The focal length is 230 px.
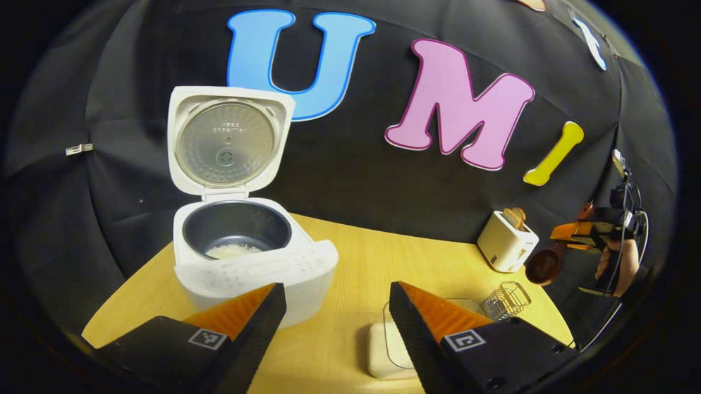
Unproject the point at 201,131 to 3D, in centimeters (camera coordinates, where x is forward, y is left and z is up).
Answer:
(33.3, 27.3, 13.4)

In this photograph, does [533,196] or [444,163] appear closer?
[444,163]

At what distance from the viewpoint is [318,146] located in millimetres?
534

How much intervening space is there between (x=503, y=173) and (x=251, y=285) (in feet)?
2.274

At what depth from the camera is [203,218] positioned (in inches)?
15.35

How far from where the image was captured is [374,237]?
71.5 cm

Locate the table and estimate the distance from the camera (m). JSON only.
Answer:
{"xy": [354, 259], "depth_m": 0.593}

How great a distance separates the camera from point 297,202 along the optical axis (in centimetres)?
65.7

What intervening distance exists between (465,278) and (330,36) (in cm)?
80.1

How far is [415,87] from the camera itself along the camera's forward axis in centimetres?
42.7

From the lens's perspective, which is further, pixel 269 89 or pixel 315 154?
pixel 315 154

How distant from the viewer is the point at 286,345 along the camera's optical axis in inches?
11.93

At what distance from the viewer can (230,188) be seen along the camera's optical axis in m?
0.448

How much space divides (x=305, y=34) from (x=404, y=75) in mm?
239

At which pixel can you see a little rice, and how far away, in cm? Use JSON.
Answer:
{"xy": [232, 250], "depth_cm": 44.4}

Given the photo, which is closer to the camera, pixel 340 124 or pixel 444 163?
pixel 340 124

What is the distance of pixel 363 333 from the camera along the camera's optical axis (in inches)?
14.48

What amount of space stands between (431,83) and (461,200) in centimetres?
40.5

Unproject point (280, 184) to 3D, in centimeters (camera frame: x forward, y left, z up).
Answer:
(61.2, 19.7, 4.0)
